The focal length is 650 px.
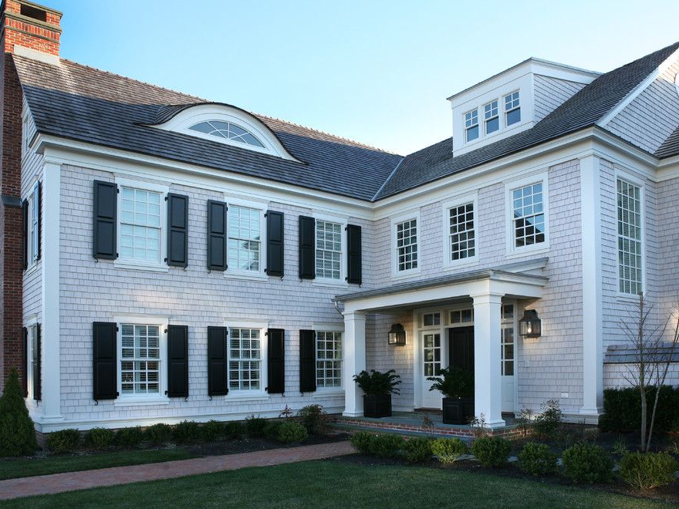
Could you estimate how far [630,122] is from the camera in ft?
45.0

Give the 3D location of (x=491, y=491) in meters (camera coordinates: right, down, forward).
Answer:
(1.83, 2.86, 7.91)

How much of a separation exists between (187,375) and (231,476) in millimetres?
4593

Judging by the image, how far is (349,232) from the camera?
56.8 ft

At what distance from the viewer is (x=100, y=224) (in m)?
13.2

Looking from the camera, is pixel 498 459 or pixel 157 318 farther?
pixel 157 318

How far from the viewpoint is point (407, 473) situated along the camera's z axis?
9.21 m

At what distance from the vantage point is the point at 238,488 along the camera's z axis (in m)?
8.65

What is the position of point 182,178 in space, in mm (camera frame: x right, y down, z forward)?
(-3476, -1683, 14472)

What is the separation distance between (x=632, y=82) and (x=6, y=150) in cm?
1435

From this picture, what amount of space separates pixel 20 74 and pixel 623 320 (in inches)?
542

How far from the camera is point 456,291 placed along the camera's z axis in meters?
13.1

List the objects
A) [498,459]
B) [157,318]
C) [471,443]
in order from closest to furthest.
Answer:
[498,459] → [471,443] → [157,318]

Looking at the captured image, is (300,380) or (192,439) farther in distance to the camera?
(300,380)

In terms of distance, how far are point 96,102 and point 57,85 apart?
919 millimetres

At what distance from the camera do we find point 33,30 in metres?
15.5

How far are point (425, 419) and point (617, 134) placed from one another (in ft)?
22.8

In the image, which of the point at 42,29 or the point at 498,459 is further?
the point at 42,29

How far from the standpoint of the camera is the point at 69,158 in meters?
13.0

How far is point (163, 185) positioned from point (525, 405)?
8.94 m

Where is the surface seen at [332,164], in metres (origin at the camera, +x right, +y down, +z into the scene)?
(-0.21, -2.54, 18.47)

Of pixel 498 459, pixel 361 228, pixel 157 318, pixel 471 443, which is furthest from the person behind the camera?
pixel 361 228

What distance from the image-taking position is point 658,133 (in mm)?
14463
